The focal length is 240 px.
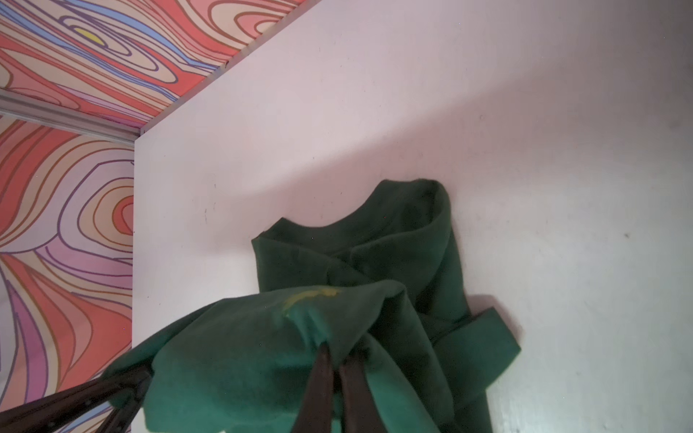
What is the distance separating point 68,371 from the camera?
0.469 metres

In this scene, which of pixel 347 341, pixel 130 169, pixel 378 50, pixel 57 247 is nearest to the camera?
pixel 347 341

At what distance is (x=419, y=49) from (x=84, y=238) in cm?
73.3

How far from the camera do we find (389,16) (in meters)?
0.231

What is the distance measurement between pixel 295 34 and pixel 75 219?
60.6cm

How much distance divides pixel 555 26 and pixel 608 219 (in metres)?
0.122

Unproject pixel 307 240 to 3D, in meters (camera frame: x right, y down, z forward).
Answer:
(-0.044, 0.025, 0.265)

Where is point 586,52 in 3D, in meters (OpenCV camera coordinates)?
(0.150, -0.096, 0.160)

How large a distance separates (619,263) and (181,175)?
54.7 cm

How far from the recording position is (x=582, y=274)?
0.157 m

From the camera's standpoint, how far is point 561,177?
6.44 inches

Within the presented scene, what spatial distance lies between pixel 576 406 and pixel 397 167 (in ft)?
0.619

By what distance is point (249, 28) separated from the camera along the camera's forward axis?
0.346m

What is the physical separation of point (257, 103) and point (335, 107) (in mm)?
134

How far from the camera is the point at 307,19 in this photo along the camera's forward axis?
11.20 inches

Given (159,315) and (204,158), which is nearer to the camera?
(204,158)

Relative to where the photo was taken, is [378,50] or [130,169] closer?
[378,50]

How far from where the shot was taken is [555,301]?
163mm

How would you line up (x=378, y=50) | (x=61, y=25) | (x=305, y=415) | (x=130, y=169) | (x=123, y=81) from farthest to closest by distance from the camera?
(x=130, y=169)
(x=123, y=81)
(x=61, y=25)
(x=378, y=50)
(x=305, y=415)

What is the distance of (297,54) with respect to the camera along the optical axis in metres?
0.290

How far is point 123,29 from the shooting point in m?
0.334

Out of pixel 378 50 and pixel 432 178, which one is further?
pixel 378 50

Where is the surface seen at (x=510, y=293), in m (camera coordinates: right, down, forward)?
(0.113, 0.050, 0.175)
